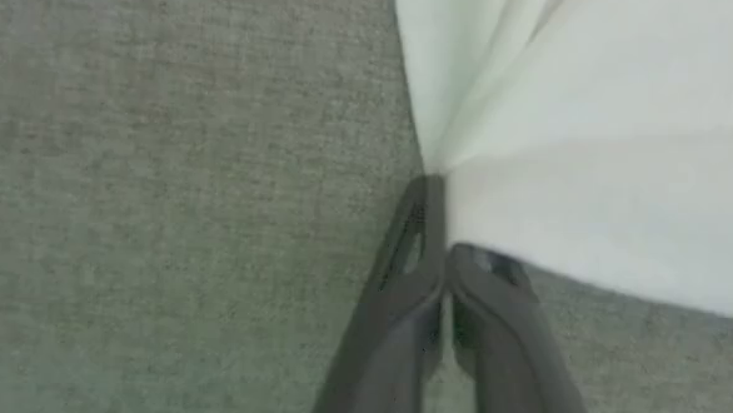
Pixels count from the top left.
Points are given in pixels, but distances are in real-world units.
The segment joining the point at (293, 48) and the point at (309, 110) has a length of 1.2 centimetres.
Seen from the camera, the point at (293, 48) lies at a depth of 11.7 centimetres.
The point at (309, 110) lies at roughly 11.9 centimetres from the camera.
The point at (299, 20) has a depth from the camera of 11.7 centimetres.
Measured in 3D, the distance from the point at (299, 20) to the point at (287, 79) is 1.1 centimetres.
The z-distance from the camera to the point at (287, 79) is 11.8 centimetres.
